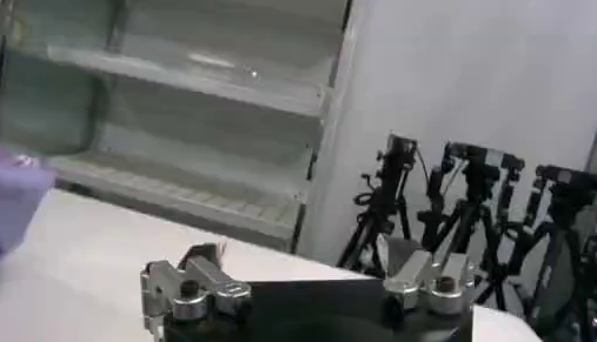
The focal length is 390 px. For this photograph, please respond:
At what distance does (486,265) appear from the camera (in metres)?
1.296

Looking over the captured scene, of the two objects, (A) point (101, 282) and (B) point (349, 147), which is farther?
(B) point (349, 147)

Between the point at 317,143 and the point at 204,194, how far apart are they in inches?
18.98

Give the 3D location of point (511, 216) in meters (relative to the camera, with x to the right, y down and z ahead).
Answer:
(0.848, 0.182, 1.552)

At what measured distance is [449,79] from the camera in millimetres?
1576

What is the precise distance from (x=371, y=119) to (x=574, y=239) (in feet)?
2.618

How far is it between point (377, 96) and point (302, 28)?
0.408 meters

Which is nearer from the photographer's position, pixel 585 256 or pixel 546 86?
pixel 585 256

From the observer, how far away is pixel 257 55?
1.497m

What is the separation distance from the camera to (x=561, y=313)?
44.92 inches

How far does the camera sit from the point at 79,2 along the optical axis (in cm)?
132.9

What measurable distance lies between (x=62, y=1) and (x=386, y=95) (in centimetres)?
120.9

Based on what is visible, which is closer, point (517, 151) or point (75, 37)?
point (75, 37)

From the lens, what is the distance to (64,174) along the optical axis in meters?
1.215

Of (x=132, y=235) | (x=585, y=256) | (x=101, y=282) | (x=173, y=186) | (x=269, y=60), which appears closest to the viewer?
(x=101, y=282)

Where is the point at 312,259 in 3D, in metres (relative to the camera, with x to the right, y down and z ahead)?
(0.058, 0.365, 1.626)

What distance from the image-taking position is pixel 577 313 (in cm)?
111.2

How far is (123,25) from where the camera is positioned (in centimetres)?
154.1

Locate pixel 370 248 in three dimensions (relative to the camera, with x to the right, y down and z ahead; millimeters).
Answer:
(216, 233, 1180)

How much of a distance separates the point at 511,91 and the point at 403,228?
2.564ft

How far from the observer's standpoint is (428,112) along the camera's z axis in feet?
5.222

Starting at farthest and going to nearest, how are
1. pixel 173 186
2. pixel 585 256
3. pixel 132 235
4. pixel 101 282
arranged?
pixel 173 186
pixel 585 256
pixel 132 235
pixel 101 282

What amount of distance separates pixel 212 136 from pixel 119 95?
0.423m
